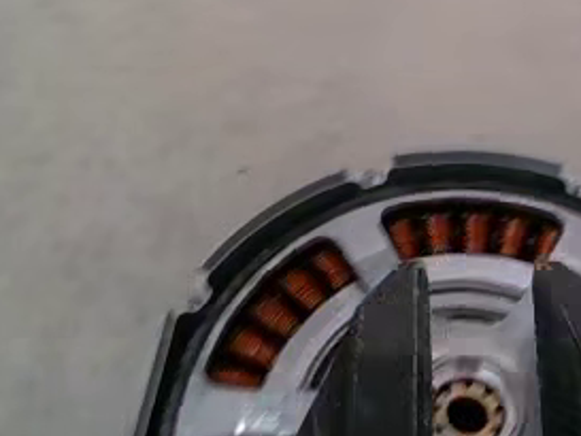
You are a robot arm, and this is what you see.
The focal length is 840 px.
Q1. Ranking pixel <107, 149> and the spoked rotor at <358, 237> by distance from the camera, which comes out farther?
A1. pixel <107, 149>

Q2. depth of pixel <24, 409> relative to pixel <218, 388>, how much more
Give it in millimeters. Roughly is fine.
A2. 56

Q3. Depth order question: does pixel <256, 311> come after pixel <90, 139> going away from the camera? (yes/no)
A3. No.

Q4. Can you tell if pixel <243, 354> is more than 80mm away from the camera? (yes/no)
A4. Yes.

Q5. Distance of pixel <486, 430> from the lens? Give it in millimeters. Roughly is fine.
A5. 95

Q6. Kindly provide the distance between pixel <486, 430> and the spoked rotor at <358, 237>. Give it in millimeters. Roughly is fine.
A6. 28

